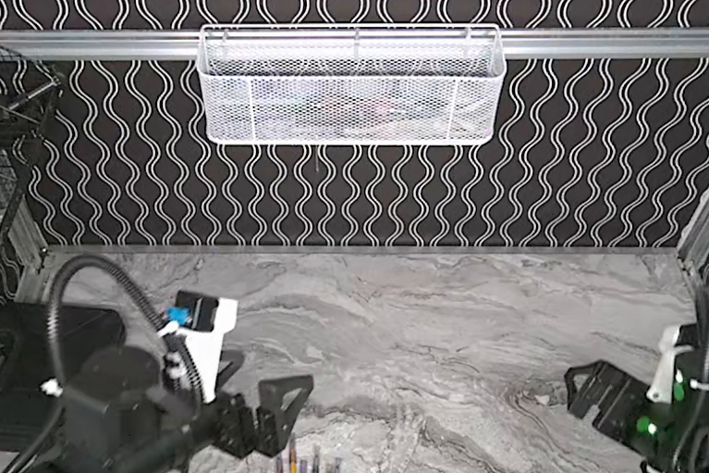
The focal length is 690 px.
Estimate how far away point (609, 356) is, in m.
1.09
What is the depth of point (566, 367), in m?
1.08
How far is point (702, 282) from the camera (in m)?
1.25
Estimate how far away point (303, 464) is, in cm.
96.7
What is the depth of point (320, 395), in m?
1.05
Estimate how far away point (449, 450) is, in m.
0.98
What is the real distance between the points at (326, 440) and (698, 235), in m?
0.77
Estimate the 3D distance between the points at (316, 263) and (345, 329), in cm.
15.5
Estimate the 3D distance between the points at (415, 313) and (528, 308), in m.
0.19
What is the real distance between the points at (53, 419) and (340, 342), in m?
0.62
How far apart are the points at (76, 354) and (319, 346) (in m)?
0.37
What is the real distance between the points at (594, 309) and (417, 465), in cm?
44.6
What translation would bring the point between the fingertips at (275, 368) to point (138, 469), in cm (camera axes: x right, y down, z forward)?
-9.9, 7.1, -14.3
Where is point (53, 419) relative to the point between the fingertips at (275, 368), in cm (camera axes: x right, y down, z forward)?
-15.4, 2.7, -17.7
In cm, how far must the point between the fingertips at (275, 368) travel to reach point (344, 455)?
32.7
